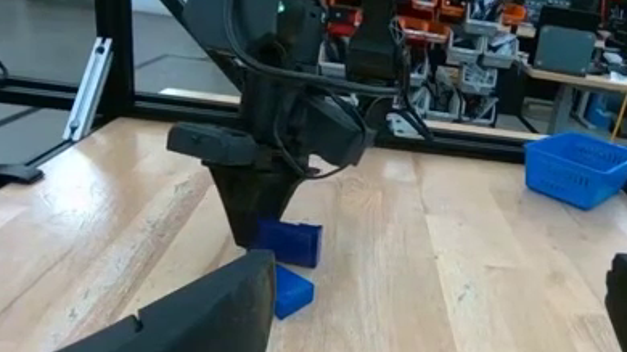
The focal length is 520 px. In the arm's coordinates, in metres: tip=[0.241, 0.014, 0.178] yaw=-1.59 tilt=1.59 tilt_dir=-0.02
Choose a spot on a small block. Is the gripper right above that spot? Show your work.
Small block: pixel (295, 290)
Where the gripper would land: below the image
Gap right in the image: about -0.063 m
Gap up in the image: about 0.239 m
Image right, in the arm's axes = (cos(yaw), sin(yaw)) = (cos(-1.59), sin(-1.59)) = (-0.019, -1.000)
Image up, in the arm's axes = (-sin(yaw), cos(yaw)) = (1.000, -0.019)
Move = gap right * image right + gap up * image up = -0.063 * (-0.019, -1.000) + 0.239 * (1.000, -0.019) = (0.240, 0.058) m
New position = tip + move = (0.241, 0.014) + (0.240, 0.058) = (0.481, 0.072) m
Distance to move = sqrt(0.240^2 + 0.058^2) = 0.247 m
Lined up (within 0.02 m)? 0.247 >= 0.02, so no
